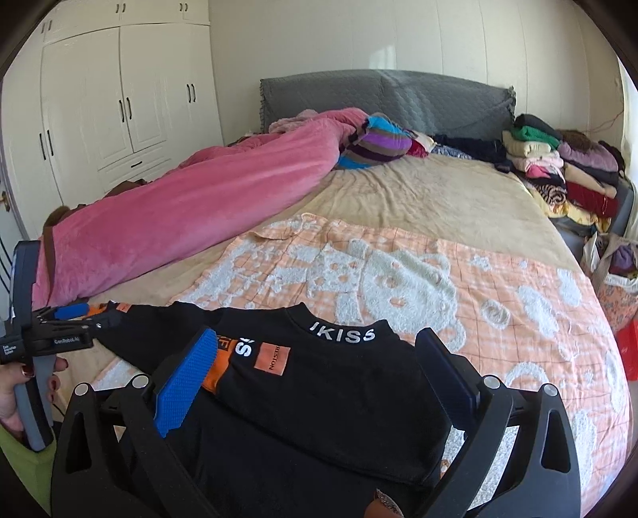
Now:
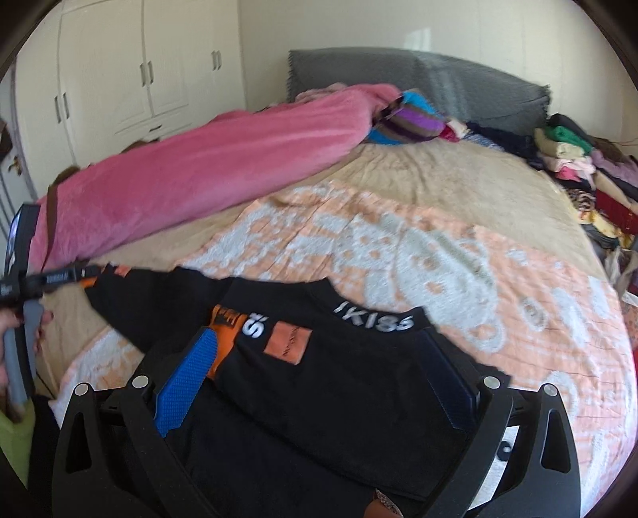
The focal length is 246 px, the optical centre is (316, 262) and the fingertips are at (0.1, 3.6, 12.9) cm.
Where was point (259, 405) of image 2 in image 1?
[252, 408]
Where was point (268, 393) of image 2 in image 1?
[259, 399]
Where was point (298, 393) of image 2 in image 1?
[283, 398]
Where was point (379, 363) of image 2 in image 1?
[348, 369]
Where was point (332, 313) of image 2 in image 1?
[307, 332]
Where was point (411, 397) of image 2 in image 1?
[377, 394]
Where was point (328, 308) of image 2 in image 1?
[304, 328]
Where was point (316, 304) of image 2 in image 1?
[294, 325]
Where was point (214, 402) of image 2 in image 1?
[214, 410]
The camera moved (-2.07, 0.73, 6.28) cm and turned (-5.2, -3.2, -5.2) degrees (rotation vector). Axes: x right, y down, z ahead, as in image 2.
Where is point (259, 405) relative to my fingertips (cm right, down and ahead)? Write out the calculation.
Match in image 1: (252, 408)
Lens distortion: too large to triangulate
Estimated depth ~ 20.4 cm
Right of the camera ~ -5.6 cm
Down from the camera ~ 13.9 cm
Offset = (right, down, depth) - fingertips = (-5.6, 13.9, 20.4) - (0.1, 3.6, 12.9) = (-5.7, 10.3, 7.5) cm
Between the fingers? no
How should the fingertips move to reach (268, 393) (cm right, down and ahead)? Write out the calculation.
Match in image 1: (259, 399)
Lens distortion: too large to triangulate
Estimated depth ~ 21.3 cm
Right of the camera ~ -4.8 cm
Down from the camera ~ 13.0 cm
Offset = (right, down, depth) - fingertips = (-4.8, 13.0, 21.3) - (0.1, 3.6, 12.9) = (-4.9, 9.4, 8.4) cm
Between the fingers? no
